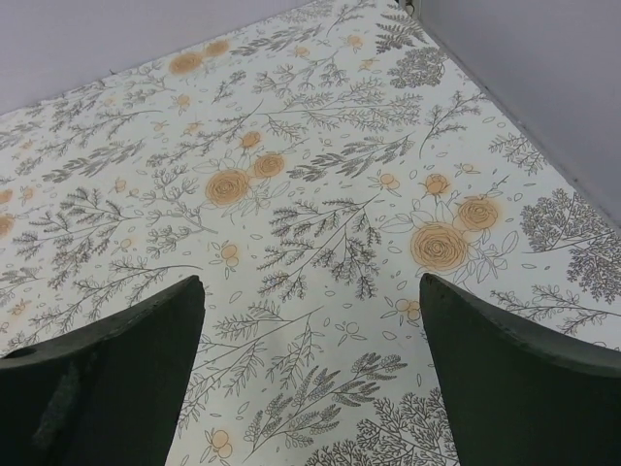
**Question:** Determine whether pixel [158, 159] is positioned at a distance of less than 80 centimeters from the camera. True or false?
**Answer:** true

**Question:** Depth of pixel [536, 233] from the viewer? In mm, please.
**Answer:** 266 millimeters

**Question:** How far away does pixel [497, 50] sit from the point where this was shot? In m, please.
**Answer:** 0.346 meters

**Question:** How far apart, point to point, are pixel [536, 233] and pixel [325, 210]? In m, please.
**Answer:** 0.154 meters

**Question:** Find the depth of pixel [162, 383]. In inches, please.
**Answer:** 4.3 inches

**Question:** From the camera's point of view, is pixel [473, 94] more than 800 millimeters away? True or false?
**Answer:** false

